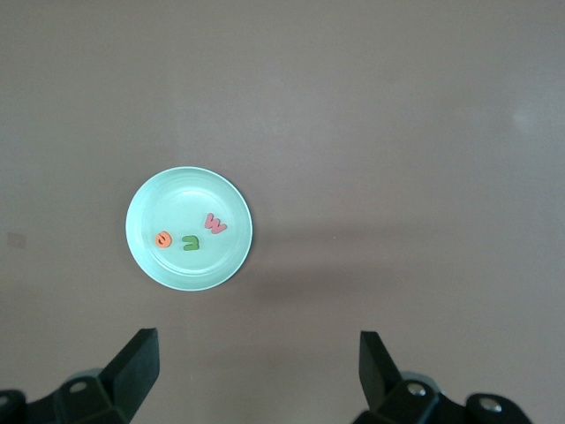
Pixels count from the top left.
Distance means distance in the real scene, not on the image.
Please give distance of the spot at <224, 42> from the spot at <463, 27>. Approximately 14.5 inches.
What depth does the camera see the spot at <172, 78> at? Approximately 20.9 inches.
What is the distance between the camera and the spot at <497, 242>? 22.0 inches from the camera.
depth of the spot at <224, 42> It's roughly 20.7 inches from the lens.
